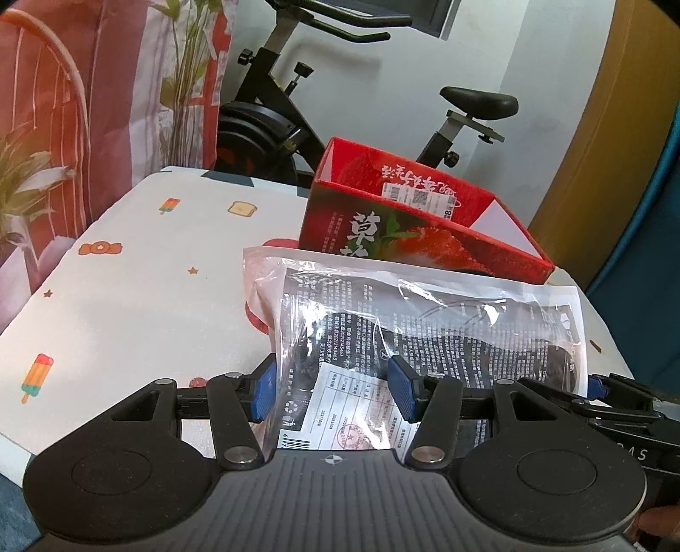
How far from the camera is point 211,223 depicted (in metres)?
0.42

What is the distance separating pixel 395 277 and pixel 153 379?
210mm

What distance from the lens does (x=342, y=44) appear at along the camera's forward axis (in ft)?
2.96

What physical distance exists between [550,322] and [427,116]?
3.669 feet

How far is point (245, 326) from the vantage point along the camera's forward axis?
0.30 meters

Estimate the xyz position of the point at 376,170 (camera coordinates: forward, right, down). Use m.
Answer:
(0.492, 0.068, -0.188)

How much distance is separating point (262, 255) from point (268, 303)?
2.8cm

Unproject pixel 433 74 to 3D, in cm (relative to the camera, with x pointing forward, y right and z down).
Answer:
(95.3, 36.5, -78.3)

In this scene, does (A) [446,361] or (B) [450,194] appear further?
(B) [450,194]

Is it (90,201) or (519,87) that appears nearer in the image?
(90,201)

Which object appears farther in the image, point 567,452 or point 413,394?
point 413,394

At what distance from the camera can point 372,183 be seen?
505 mm

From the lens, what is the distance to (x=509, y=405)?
0.07 m

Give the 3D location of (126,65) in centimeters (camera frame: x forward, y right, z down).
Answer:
(28.5, -28.6, -30.2)

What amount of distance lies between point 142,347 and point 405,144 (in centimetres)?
116.1

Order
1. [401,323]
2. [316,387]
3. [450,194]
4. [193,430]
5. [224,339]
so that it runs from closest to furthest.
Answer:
[316,387] < [401,323] < [193,430] < [224,339] < [450,194]

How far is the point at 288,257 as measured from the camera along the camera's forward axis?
17.1 cm

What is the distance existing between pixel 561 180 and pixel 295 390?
0.83m

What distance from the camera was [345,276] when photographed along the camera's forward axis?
0.565 ft

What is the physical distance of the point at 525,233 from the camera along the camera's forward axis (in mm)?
396

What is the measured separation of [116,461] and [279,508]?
1.41 inches

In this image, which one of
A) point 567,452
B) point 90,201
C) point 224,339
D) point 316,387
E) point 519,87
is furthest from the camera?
point 519,87

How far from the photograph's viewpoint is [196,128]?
0.60 m
